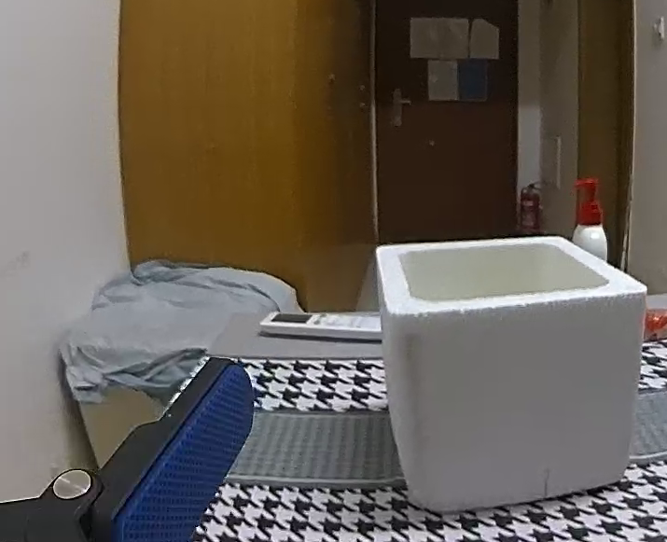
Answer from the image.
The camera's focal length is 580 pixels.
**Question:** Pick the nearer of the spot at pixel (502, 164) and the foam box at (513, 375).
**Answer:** foam box at (513, 375)

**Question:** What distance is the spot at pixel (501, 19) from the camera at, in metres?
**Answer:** 3.71

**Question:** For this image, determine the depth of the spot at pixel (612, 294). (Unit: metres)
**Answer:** 0.34

